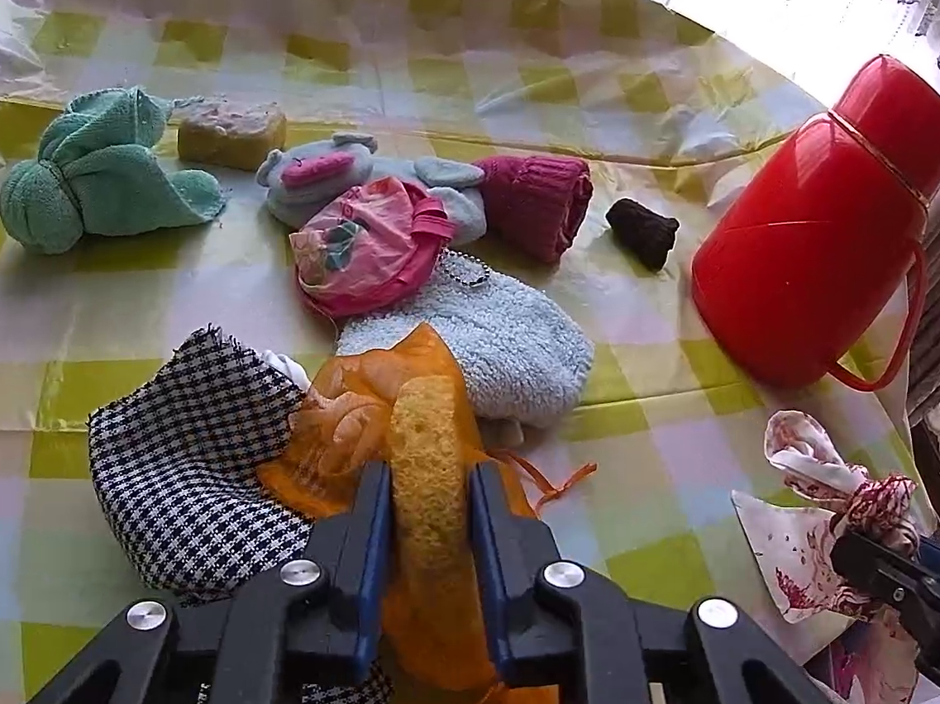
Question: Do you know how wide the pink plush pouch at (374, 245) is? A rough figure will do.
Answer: roughly 7 cm

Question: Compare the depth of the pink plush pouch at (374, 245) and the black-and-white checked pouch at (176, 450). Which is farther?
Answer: the pink plush pouch

